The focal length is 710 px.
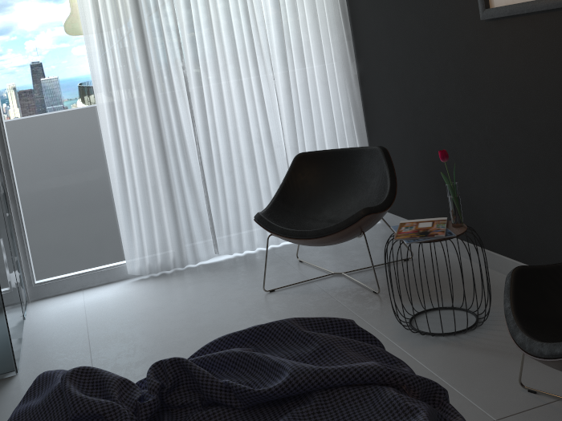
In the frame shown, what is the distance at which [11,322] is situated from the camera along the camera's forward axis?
3.64 meters

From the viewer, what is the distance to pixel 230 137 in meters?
4.83

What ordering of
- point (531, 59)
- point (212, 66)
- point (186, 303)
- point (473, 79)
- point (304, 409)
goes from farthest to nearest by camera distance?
point (212, 66) > point (186, 303) > point (473, 79) > point (531, 59) > point (304, 409)

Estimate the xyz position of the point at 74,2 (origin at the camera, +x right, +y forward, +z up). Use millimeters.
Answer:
(-1358, 4474, 1365)

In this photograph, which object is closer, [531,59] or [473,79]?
[531,59]

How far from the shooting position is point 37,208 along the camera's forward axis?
15.2ft

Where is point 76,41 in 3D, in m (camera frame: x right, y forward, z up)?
(-1.35, 4.52, 1.11)

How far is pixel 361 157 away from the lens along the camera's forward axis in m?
4.37

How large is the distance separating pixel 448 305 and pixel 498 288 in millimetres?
305

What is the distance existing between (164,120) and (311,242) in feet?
4.81

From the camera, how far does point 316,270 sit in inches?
173

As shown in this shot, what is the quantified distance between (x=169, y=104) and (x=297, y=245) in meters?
1.32

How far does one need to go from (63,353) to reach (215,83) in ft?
6.57

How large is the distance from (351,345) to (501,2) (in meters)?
2.13

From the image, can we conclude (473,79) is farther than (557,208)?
Yes

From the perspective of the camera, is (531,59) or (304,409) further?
(531,59)

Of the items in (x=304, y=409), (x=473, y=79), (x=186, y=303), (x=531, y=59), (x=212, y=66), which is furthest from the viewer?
(x=212, y=66)

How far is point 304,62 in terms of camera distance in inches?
191

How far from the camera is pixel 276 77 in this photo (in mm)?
4843

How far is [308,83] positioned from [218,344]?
3.26 m

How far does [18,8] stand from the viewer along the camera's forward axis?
4376mm

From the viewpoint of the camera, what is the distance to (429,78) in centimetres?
411

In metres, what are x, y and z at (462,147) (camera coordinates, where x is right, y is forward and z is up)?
(1.00, 3.96, 0.35)
